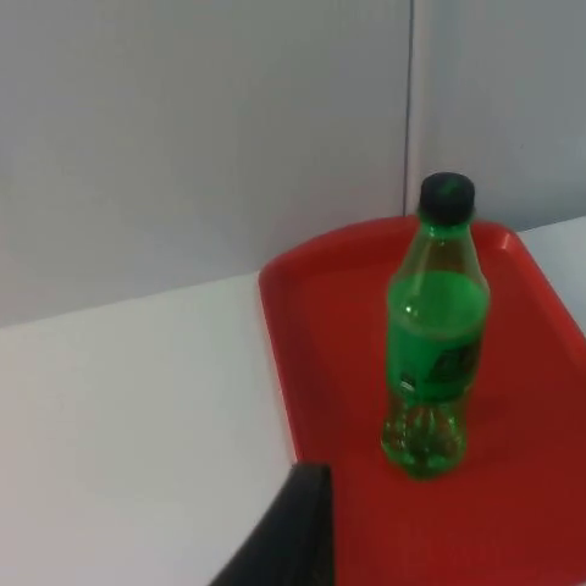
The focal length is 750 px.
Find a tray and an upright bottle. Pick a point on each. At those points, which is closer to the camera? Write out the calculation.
Tray: pixel (569, 427), depth ~ 57.4 cm
Upright bottle: pixel (435, 348), depth ~ 43.8 cm
Depths: 43.8 < 57.4
Closer to the camera: upright bottle
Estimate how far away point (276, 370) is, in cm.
60.3
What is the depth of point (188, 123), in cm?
58.8
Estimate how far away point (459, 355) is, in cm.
44.5
